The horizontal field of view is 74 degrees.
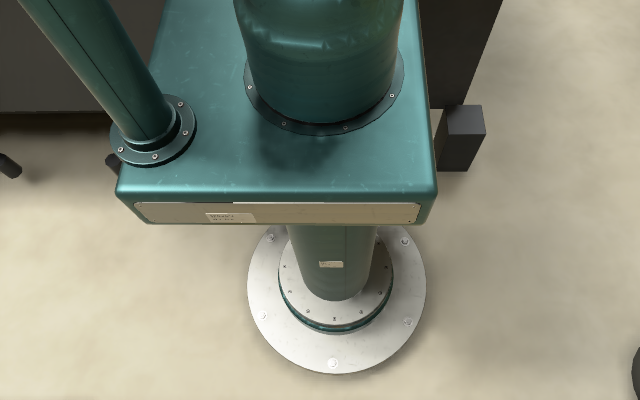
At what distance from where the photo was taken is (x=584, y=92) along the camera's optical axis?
1423 millimetres

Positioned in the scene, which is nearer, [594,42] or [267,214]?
[267,214]

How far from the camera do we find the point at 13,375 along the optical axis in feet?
3.673

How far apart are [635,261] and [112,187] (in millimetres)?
1544

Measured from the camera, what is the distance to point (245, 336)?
113.3 cm

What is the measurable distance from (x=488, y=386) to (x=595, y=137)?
849 millimetres

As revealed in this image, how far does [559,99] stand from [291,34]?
1360 millimetres

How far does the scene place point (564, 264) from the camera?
1173 mm

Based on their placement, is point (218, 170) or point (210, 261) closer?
point (218, 170)

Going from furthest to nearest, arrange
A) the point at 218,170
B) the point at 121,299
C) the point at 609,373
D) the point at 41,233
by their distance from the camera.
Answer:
the point at 41,233 → the point at 121,299 → the point at 609,373 → the point at 218,170

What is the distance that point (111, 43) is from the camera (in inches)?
12.70

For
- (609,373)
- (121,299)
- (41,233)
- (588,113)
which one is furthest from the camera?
(588,113)

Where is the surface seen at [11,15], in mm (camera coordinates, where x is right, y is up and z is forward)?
(-622, 372, 862)

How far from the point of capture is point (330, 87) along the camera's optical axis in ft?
1.266

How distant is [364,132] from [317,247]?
0.983 ft

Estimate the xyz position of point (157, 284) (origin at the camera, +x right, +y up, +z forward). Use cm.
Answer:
(-45.9, -23.9, 120.8)

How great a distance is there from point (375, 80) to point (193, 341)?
0.960 m

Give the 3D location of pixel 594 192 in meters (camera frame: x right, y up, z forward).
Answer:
(0.810, 0.022, 1.263)

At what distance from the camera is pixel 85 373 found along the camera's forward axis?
111.2 cm

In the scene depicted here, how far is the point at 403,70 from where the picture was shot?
463 mm

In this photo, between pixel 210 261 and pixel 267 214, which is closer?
pixel 267 214

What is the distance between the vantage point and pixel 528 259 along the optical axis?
1.185m

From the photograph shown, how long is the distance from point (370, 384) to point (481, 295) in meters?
0.378
